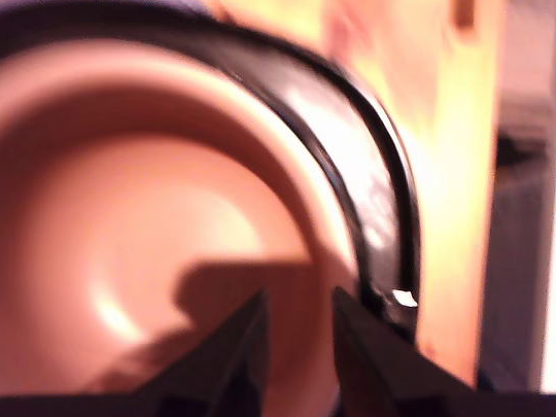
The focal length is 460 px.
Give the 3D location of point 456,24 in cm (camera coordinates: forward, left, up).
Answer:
(37.7, -14.6, 15.1)

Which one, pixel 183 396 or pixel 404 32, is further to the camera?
pixel 404 32

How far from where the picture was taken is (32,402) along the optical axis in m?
0.062

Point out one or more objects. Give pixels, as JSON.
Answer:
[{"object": "pot", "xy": [103, 237]}]

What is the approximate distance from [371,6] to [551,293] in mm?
264

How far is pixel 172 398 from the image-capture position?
0.241 feet

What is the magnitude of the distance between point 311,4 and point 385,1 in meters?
0.061

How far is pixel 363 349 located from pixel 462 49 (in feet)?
1.143

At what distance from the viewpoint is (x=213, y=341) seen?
0.334 feet

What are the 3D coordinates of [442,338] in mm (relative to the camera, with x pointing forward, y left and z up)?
(363, -126, -100)

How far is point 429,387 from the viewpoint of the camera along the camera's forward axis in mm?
79

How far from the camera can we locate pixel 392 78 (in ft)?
1.237

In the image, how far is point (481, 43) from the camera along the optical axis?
1.233ft

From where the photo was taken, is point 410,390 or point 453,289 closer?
point 410,390

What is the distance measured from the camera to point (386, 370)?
87 millimetres

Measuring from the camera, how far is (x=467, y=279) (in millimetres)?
366

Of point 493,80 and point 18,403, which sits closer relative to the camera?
point 18,403

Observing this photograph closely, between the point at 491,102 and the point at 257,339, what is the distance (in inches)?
13.22
